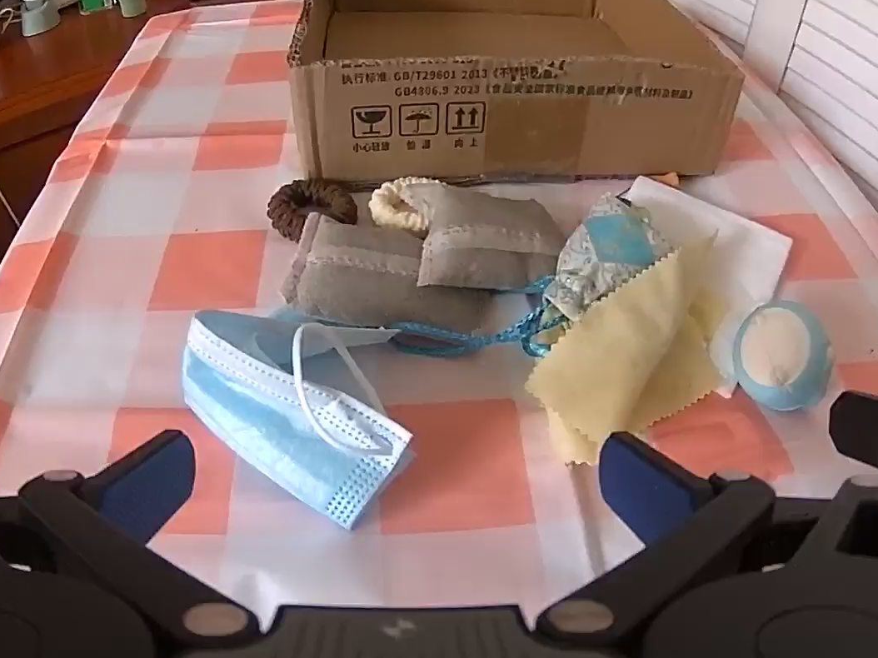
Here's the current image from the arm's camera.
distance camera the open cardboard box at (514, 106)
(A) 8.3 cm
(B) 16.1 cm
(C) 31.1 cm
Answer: (C)
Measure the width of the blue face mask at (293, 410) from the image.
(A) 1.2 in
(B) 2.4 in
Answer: (B)
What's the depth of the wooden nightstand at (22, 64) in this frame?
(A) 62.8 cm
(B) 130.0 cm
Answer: (A)
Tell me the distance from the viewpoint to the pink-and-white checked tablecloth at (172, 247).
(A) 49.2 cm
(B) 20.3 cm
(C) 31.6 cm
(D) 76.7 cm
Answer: (C)
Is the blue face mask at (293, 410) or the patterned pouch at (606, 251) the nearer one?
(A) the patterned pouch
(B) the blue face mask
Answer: (B)
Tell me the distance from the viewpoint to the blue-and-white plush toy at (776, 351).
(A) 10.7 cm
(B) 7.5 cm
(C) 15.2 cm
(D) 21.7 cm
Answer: (D)
